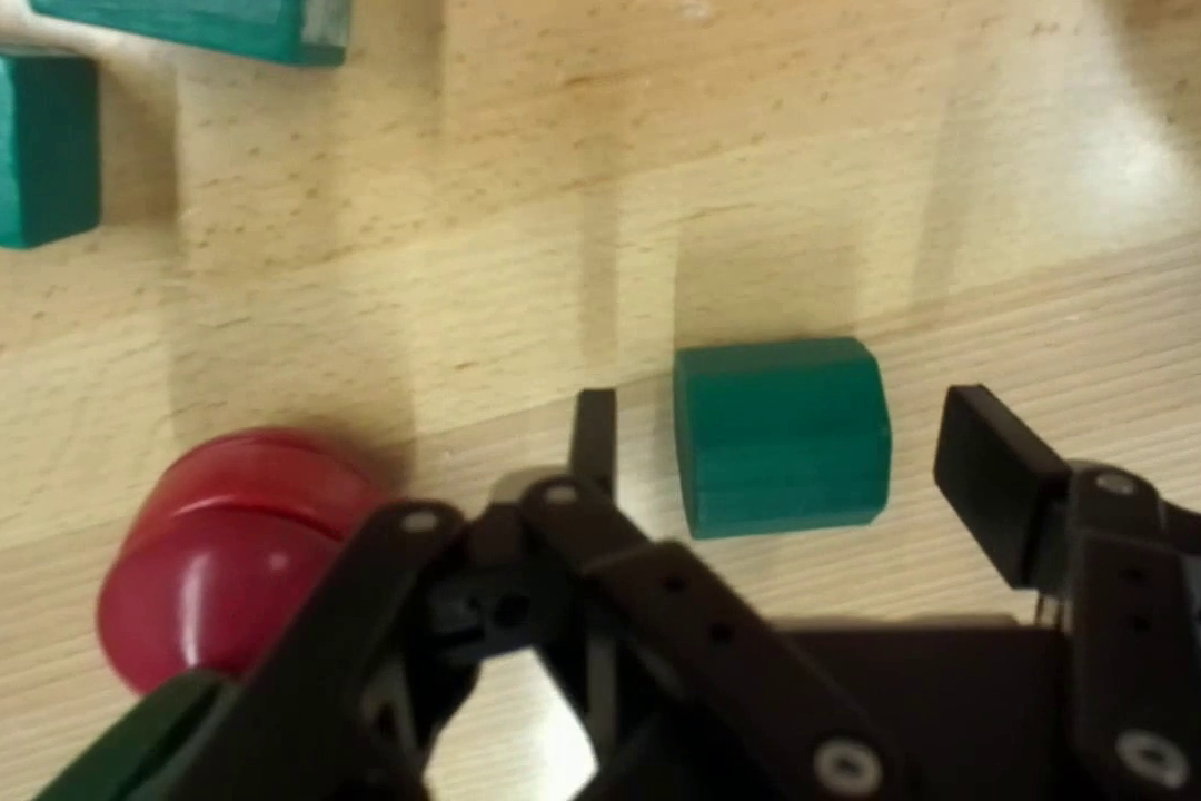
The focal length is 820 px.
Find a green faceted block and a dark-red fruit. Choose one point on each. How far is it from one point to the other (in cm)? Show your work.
Green faceted block: at (783, 474), depth: about 15.0 cm
Dark-red fruit: at (222, 545), depth: about 13.8 cm
Offset across the image: about 9.7 cm
Depth offset = 15.0 - 13.8 = 1.2 cm
Distance = sqrt(offset across the image^2 + depth offset^2) = sqrt(9.7^2 + 1.2^2) = 9.8 cm
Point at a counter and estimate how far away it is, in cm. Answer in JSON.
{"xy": [477, 255], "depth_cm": 16.8}
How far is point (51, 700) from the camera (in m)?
0.205
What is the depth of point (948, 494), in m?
0.166
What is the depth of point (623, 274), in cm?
17.2
